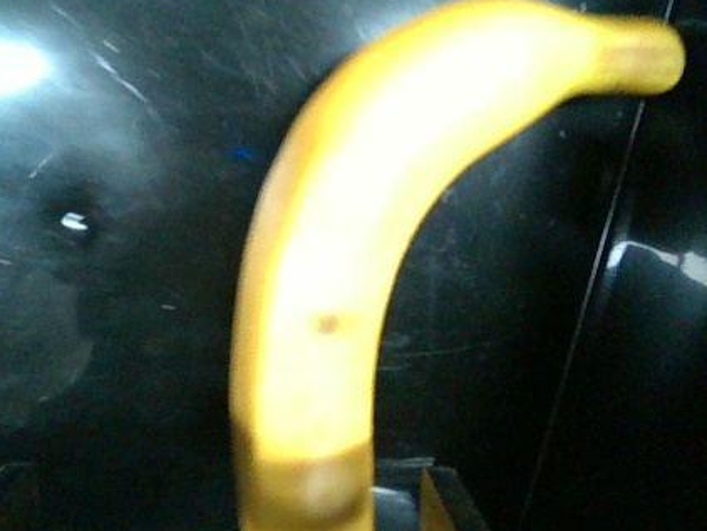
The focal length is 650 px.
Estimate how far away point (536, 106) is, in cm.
15.3
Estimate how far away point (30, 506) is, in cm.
14.6
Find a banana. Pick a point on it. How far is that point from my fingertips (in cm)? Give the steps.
Where the fingertips would meet: at (229, 504), depth ≈ 16.4 cm
Banana: at (382, 235), depth ≈ 14.8 cm
Ahead = object depth - fingertip depth = 14.8 - 16.4 = -1.6 cm
Right of the fingertips ≈ 3.6 cm
Down from the fingertips ≈ -6.7 cm
Total distance = sqrt(ahead^2 + right^2 + down^2) = sqrt((-1.6)^2 + 3.6^2 + (-6.7)^2) = 7.8 cm
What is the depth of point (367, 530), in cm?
16.8
